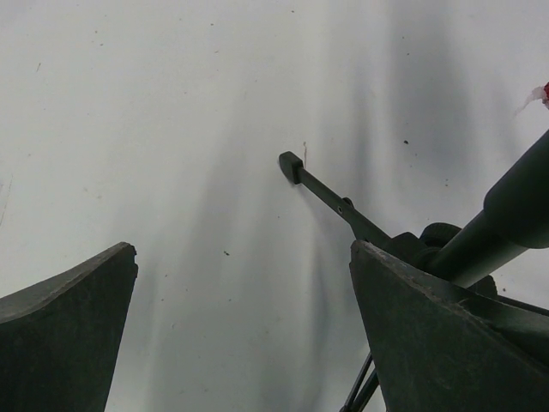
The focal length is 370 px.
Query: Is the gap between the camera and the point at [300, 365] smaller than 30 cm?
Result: Yes.
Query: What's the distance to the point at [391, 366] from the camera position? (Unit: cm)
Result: 11.3 cm.
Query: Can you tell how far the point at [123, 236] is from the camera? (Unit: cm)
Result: 22.4 cm.
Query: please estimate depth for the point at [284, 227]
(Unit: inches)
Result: 8.9 in.
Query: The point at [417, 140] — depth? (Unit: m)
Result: 0.254 m.
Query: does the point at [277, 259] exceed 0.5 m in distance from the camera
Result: No.
